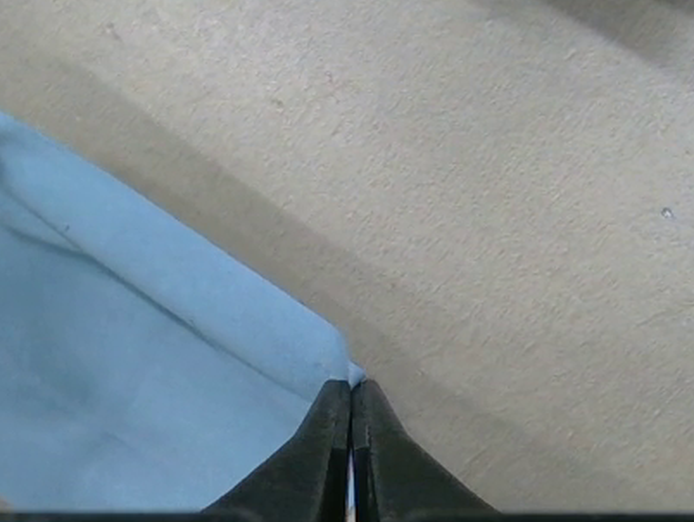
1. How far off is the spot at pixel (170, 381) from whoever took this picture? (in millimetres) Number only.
184
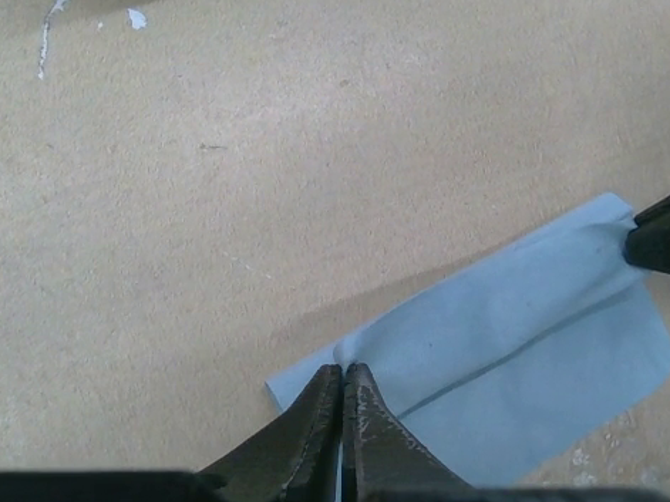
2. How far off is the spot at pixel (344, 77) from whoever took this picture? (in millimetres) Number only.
190
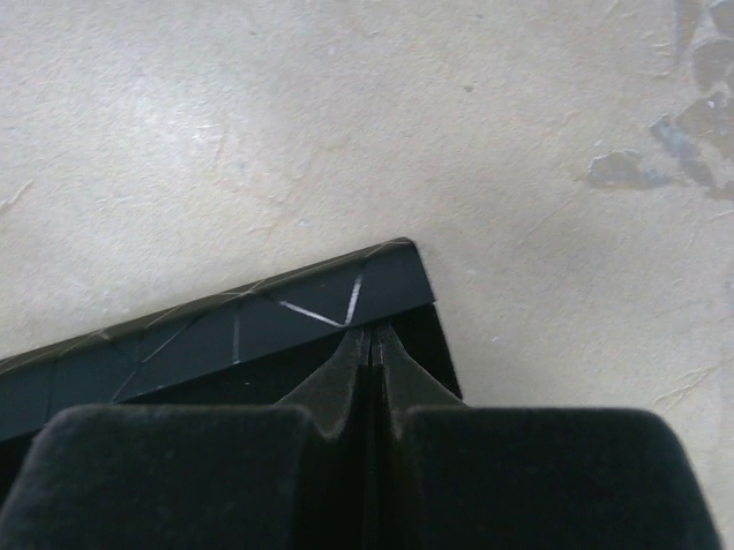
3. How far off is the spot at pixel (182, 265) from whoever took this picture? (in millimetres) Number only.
157
